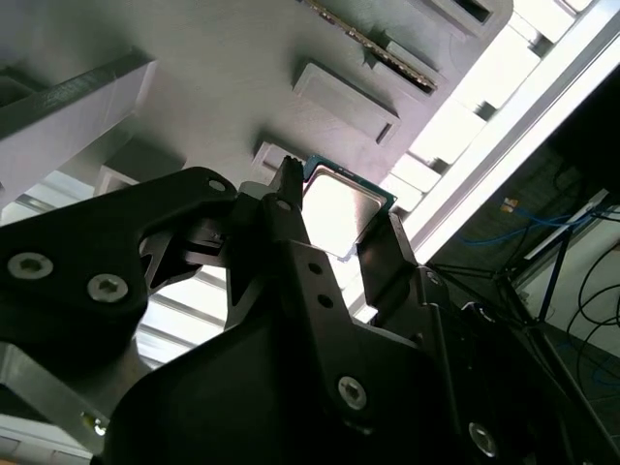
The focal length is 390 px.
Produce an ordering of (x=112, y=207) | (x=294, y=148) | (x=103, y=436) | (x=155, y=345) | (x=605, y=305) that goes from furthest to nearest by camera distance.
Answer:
(x=605, y=305) → (x=155, y=345) → (x=294, y=148) → (x=112, y=207) → (x=103, y=436)

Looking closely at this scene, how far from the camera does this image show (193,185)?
10.6 cm

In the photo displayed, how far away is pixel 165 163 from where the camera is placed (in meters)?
0.220

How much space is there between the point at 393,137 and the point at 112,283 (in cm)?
18.3

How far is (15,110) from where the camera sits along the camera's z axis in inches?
4.58

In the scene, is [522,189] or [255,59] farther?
[522,189]

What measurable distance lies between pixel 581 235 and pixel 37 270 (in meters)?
1.352

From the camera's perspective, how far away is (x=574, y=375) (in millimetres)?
1520

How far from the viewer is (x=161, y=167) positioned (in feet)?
0.705

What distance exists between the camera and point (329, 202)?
148 mm

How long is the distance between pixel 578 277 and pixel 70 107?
1.452 metres

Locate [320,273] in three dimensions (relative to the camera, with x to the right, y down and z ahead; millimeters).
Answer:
(3, 10, 90)

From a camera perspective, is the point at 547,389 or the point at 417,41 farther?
the point at 417,41

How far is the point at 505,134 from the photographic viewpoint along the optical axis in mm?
226

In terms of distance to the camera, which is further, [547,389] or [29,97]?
[29,97]

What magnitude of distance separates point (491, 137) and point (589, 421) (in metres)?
0.175

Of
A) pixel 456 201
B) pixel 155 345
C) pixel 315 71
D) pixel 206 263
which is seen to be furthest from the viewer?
pixel 155 345

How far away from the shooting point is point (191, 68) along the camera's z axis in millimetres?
199

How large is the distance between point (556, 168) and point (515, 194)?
0.133 m

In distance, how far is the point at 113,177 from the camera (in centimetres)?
19.7

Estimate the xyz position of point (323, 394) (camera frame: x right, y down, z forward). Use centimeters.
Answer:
(0.2, 2.7, 6.2)

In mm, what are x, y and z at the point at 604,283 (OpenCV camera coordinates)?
(959, 175, 1228)

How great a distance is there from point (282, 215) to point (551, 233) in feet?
3.620
